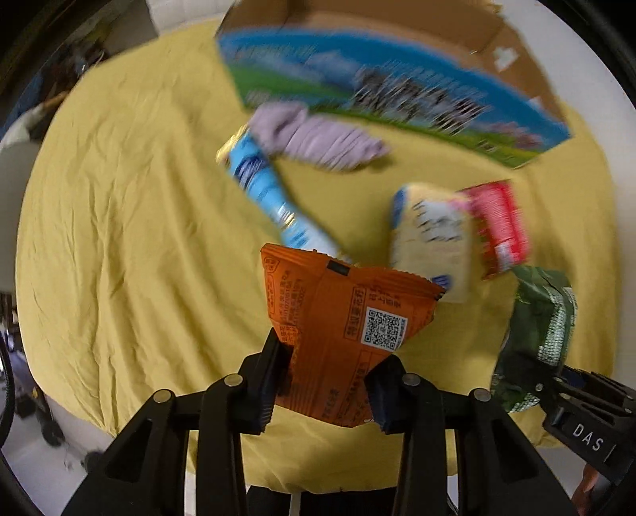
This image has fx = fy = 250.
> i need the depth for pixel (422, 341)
About 17 cm.
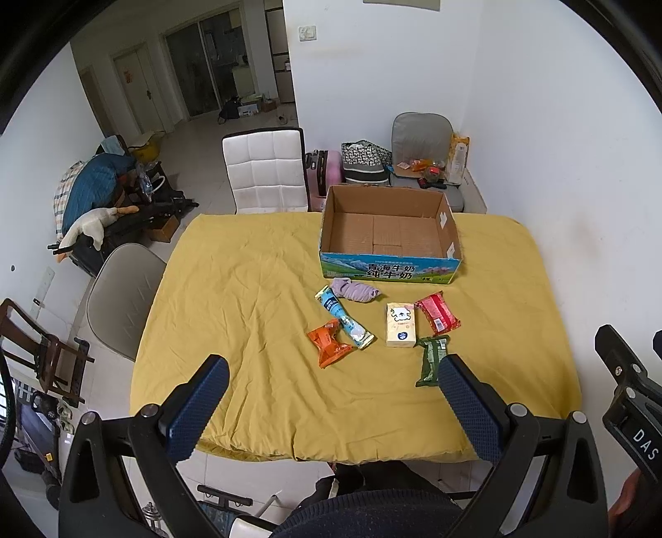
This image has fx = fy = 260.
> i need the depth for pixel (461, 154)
About 117 cm.
